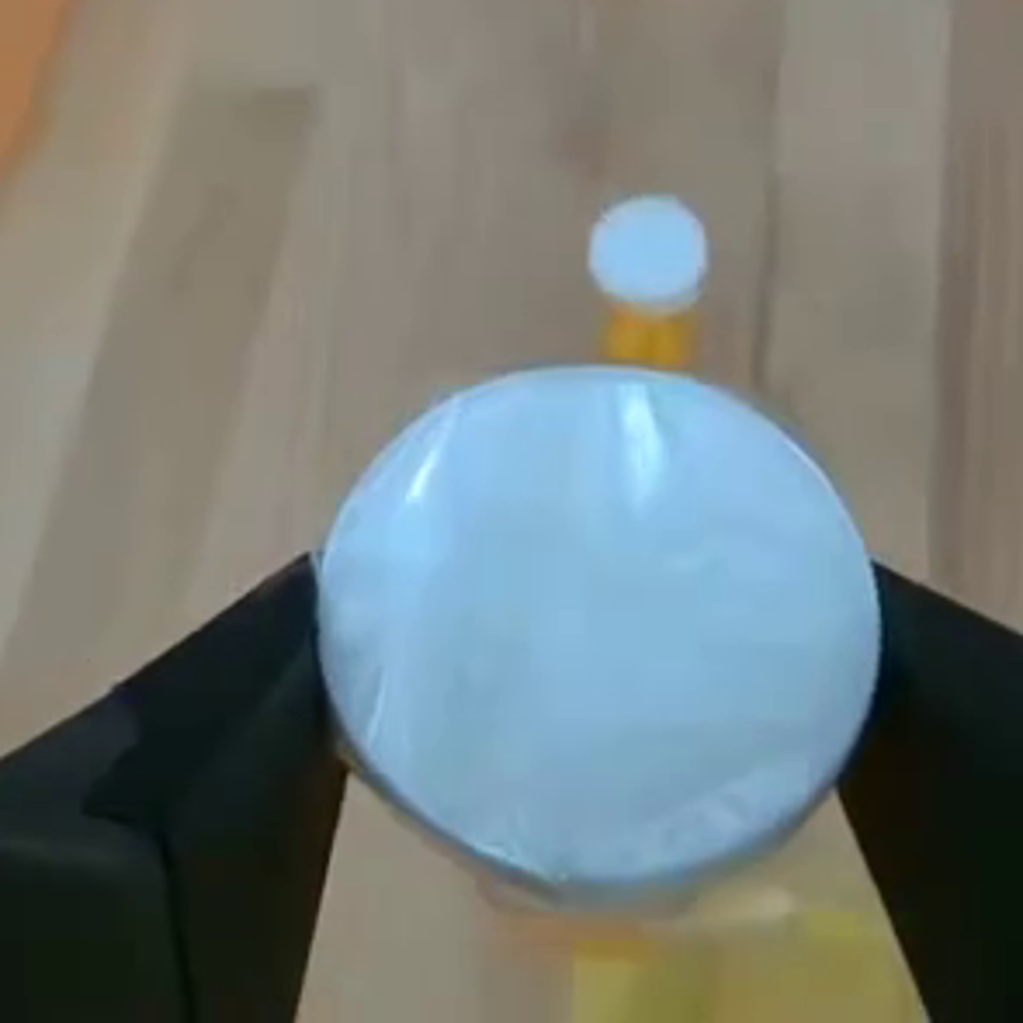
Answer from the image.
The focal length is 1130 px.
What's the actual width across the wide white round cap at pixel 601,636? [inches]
1.7 in
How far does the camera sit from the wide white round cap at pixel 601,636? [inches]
3.4 in
